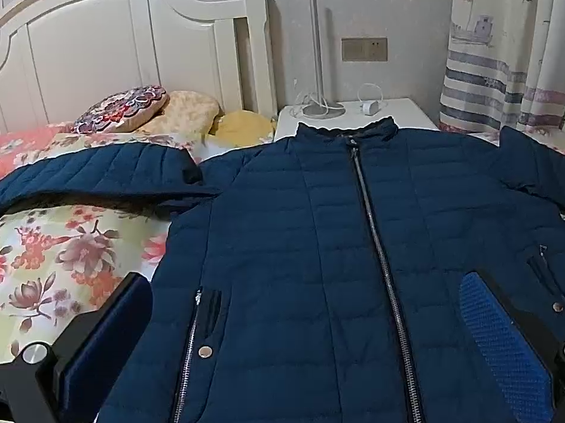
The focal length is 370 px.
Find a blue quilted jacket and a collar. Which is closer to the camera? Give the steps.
Blue quilted jacket: pixel (305, 382), depth ≈ 26.9 cm
Collar: pixel (379, 131), depth ≈ 67.9 cm
Compare the depths: 26.9 < 67.9
Closer: blue quilted jacket
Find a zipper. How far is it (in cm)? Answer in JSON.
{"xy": [352, 145], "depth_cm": 66.9}
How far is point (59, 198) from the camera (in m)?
0.487
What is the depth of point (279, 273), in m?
0.393
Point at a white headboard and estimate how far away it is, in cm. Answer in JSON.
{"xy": [110, 26], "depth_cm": 124.3}
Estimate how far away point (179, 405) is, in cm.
25.2
